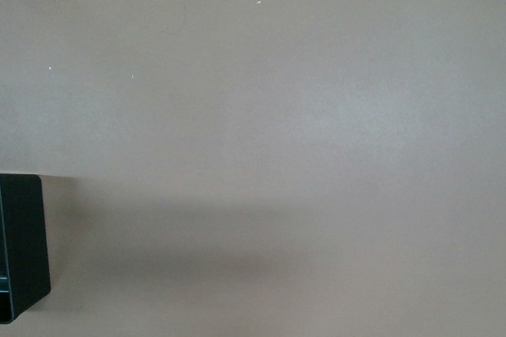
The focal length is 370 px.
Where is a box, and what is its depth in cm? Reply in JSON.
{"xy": [17, 248], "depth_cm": 56.9}
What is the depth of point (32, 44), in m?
0.600
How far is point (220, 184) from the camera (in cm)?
63.3
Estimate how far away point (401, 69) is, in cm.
59.3
